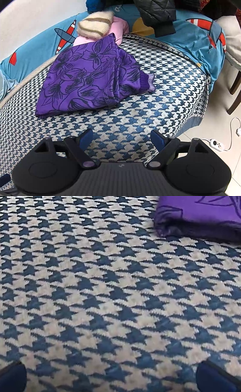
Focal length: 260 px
Input: How far off is the blue-and-cream houndstooth bed cover at (70, 289) from whoever took this picture?
A: 54 cm B: 23 cm C: 83 cm D: 36 cm
Output: B
Input: How far off is the point at (57, 306) from whoever took this picture?
A: 46 cm B: 93 cm C: 188 cm D: 22 cm
Output: D
Input: How far off is the point at (53, 389) from whoever took this picture?
A: 32 cm B: 18 cm
Output: B
Input: How far off is the point at (25, 254) from whoever took this picture?
A: 27 cm B: 16 cm
Output: A
Input: How far off is the point at (239, 357) from whoever took this picture?
A: 29 cm B: 19 cm C: 47 cm
Output: B
Input: How far off is the point at (104, 363) from whoever took this picture?
A: 49 cm B: 19 cm C: 78 cm D: 30 cm
Output: B
Input: Roughly how far is the blue-and-cream houndstooth bed cover at (70, 289) from the point at (104, 363) in the actual scene?
A: 8 cm B: 2 cm C: 4 cm
Output: A
